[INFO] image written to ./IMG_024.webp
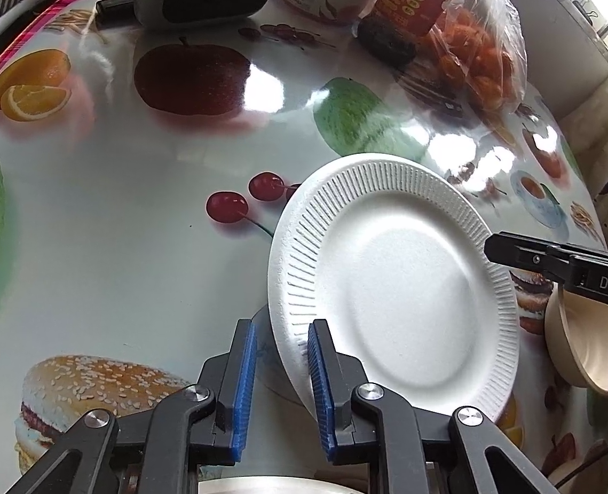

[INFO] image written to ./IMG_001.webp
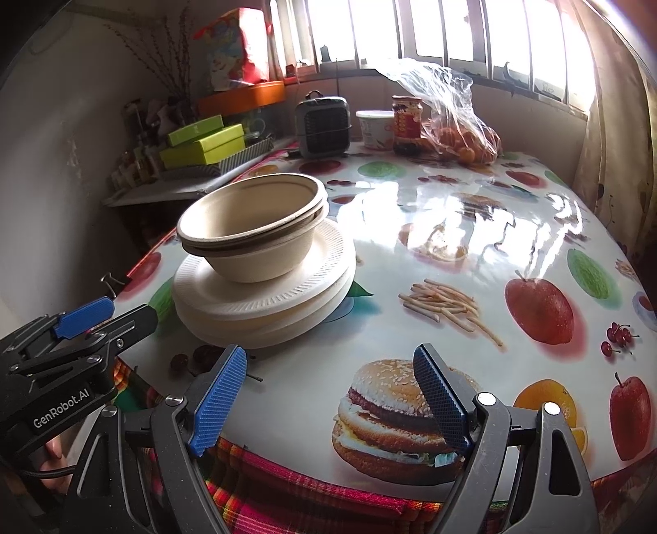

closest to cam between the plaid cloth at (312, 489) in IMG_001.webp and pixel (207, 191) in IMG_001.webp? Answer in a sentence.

The plaid cloth at (312, 489) in IMG_001.webp is closer.

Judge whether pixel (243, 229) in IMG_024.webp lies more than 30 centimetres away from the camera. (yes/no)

No.

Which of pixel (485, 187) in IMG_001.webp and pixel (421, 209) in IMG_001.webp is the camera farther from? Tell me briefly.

Pixel (485, 187) in IMG_001.webp, by depth.

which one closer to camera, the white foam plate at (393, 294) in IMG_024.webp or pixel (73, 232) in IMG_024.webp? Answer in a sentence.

Pixel (73, 232) in IMG_024.webp is closer to the camera.

